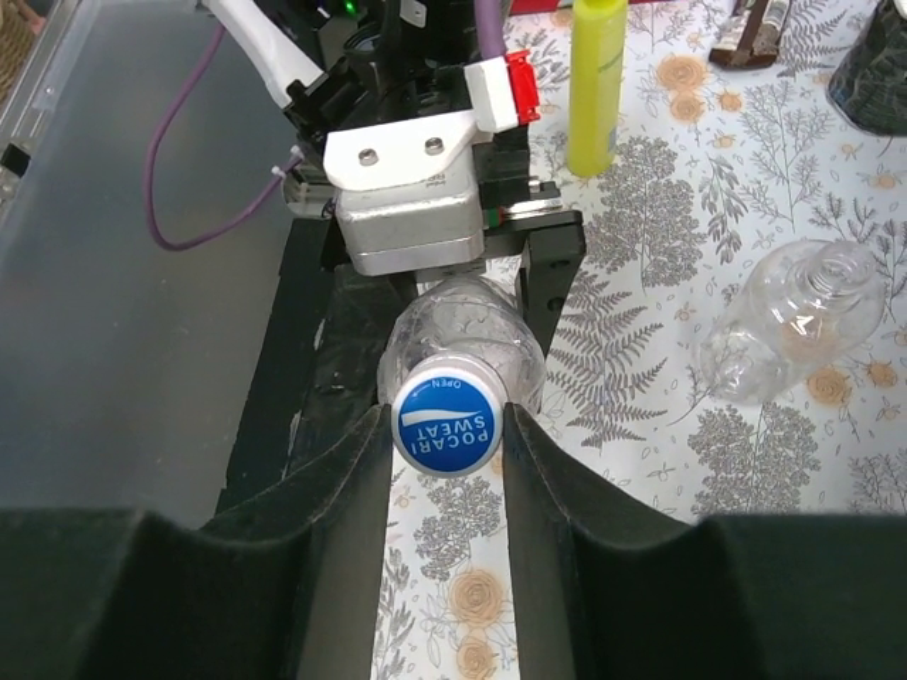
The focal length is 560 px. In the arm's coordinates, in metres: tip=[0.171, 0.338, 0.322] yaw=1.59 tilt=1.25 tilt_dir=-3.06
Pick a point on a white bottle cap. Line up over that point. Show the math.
White bottle cap: at (448, 404)
Spot straight below the gripper: (448, 417)
Error right in the picture ≈ 0.002 m
Error up in the picture ≈ 0.001 m
Picture right, in the arm's axes = (cos(yaw), sin(yaw)) = (cos(1.59), sin(1.59)) = (-0.019, 1.000)
Picture up, in the arm's axes = (-sin(yaw), cos(yaw)) = (-1.000, -0.019)
Move = error right × picture right + error up × picture up = 0.002 × (-0.019, 1.000) + 0.001 × (-1.000, -0.019) = (-0.001, 0.002) m
Goal = tip + move = (0.171, 0.338) + (-0.001, 0.002) = (0.170, 0.340) m
Distance to move = √((-0.001)² + 0.002²) = 0.002 m
Already lined up (within 0.02 m)? 0.002 < 0.02, so yes
